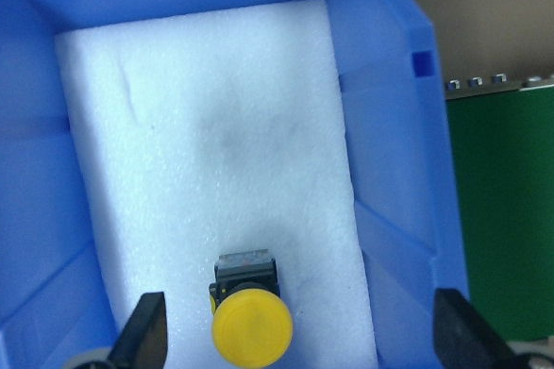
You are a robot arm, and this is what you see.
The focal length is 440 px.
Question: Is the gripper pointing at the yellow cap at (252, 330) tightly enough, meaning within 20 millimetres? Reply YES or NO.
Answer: NO.

